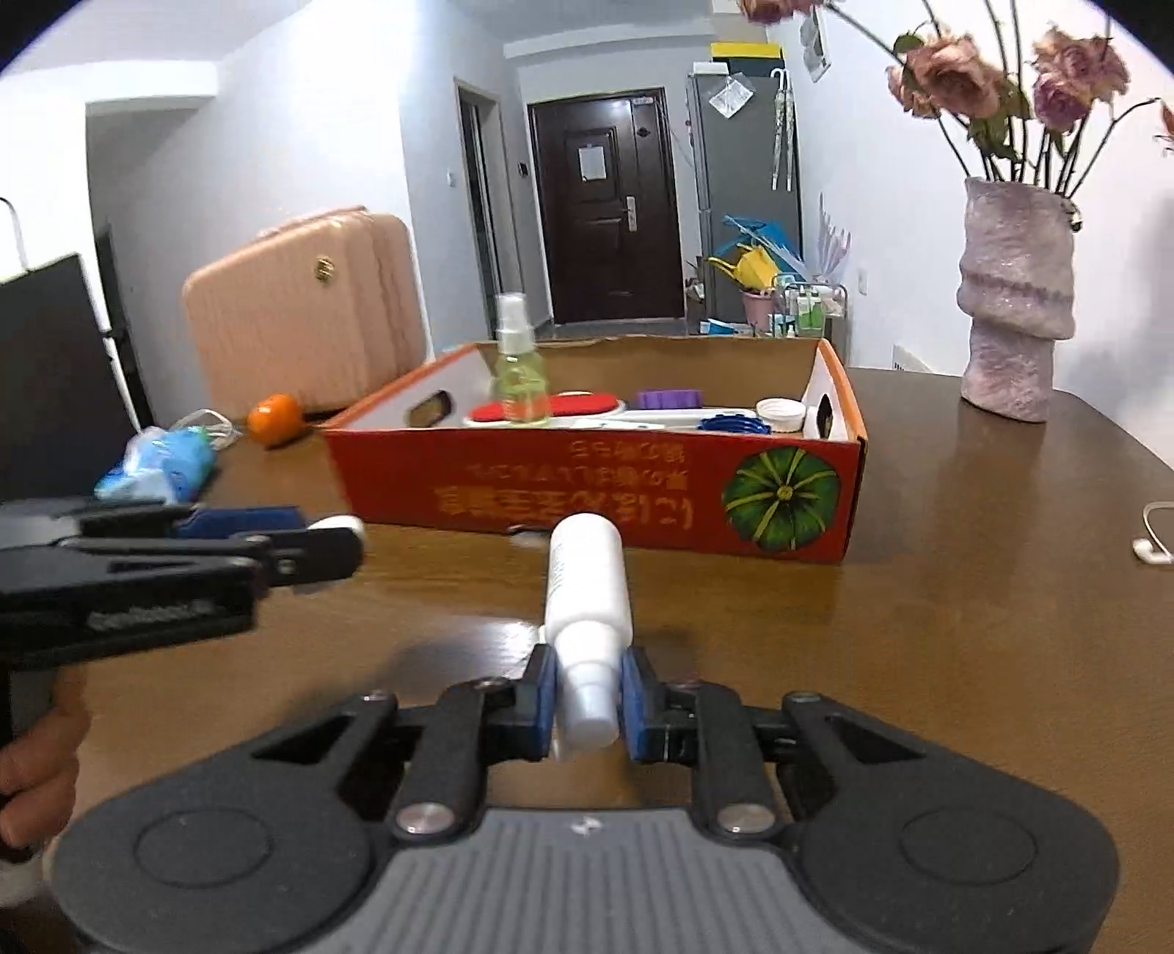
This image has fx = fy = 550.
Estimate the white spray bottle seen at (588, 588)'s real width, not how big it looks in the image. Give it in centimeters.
Close to 2.7cm.
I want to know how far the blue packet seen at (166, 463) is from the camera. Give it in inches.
Looks like 16.3in.
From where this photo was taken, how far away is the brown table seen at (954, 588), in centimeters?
The depth is 24.1cm.
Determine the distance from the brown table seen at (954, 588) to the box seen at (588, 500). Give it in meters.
Around 0.206m, point to point.
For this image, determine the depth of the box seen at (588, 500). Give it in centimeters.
The camera is 29.4cm from the box seen at (588, 500).
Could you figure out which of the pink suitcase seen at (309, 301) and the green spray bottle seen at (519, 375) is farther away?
The pink suitcase sits farther back.
